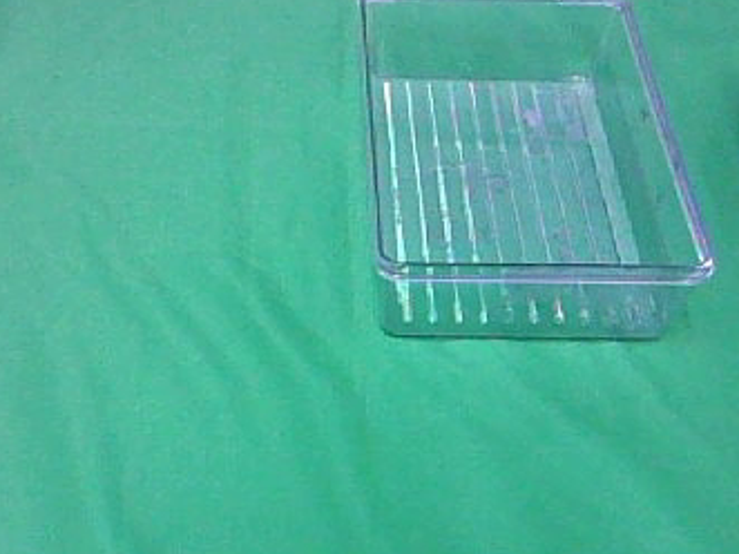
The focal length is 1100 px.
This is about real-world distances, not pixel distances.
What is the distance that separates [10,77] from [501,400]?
30.3 cm

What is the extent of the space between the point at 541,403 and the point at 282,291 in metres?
0.121

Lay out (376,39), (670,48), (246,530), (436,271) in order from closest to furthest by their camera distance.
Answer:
(246,530) < (436,271) < (376,39) < (670,48)

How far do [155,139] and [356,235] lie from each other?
0.115 metres

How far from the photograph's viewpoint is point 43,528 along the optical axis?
39.5 centimetres

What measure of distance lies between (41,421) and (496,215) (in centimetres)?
22.7

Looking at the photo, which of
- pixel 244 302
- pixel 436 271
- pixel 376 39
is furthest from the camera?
pixel 376 39

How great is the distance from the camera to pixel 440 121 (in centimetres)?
56.3

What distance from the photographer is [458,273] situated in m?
0.434

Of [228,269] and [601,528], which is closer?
[601,528]

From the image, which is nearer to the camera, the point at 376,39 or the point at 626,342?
the point at 626,342

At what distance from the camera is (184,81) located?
0.570m

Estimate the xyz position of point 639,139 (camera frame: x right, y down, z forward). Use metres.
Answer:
(0.126, -0.064, 0.523)

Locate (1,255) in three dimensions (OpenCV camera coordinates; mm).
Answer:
(-162, -9, 481)

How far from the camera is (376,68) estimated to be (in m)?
0.580

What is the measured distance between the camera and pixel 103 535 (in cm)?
39.5

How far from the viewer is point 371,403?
443 mm

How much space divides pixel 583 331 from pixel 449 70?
180mm

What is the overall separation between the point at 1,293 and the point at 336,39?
0.237 metres

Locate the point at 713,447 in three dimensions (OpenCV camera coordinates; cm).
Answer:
(13.6, 6.8, 44.2)

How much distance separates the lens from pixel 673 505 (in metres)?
0.423

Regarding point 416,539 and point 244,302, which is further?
point 244,302

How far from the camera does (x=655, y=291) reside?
455 millimetres
